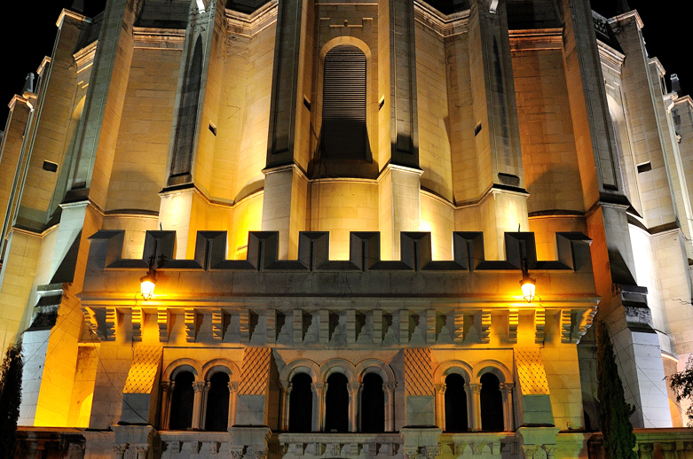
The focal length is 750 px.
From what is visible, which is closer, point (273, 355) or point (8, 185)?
point (273, 355)

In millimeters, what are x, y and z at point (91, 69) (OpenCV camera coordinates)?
(-9669, -6102, 28701)

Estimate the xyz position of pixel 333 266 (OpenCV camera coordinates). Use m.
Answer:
(-0.32, 0.89, 18.31)

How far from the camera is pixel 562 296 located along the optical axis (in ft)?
58.2

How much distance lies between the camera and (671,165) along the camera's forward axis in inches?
1248

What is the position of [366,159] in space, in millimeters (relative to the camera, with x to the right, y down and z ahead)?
(668, -2407, 25413)

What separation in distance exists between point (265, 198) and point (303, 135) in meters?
2.73

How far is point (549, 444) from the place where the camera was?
55.1 ft

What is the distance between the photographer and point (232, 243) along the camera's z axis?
83.4 ft

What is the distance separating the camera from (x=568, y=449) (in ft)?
56.0

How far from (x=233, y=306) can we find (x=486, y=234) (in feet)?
31.4

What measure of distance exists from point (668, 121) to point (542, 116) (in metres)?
8.32

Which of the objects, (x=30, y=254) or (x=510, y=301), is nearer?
(x=510, y=301)

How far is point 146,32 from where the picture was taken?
96.7 ft

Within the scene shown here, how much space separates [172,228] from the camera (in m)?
24.2

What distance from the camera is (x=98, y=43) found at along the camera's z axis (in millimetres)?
28503

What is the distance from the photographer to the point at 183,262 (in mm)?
18446

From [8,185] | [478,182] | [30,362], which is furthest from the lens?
[8,185]

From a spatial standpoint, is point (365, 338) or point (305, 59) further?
point (305, 59)

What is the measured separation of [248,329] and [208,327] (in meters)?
1.00

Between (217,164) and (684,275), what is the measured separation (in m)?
17.0

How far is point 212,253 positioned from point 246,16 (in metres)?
13.9

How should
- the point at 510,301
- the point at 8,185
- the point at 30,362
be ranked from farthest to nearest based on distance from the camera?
the point at 8,185
the point at 30,362
the point at 510,301
